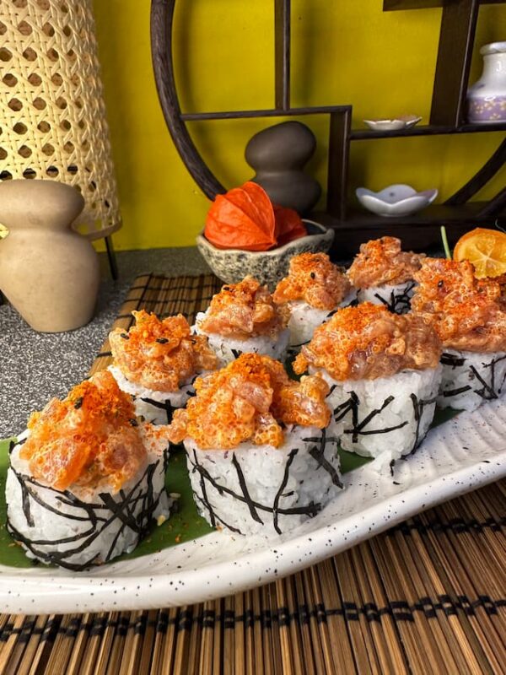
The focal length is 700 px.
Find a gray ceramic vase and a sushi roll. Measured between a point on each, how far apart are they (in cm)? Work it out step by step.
Gray ceramic vase: at (285, 164), depth ≈ 44.0 cm
Sushi roll: at (85, 478), depth ≈ 23.5 cm
Difference in the image plane ≈ 17.3 cm
Depth difference = 44.0 − 23.5 = 20.5 cm
Straight-line distance = √(difference in the image plane² + depth difference²) = √(17.3² + 20.5²) = 26.8 cm
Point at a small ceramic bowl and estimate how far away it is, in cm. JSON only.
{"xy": [264, 260], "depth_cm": 39.2}
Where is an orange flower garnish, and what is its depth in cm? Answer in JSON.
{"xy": [250, 220], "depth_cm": 39.0}
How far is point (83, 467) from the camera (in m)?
0.233
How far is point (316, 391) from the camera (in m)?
0.245
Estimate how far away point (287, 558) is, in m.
0.230
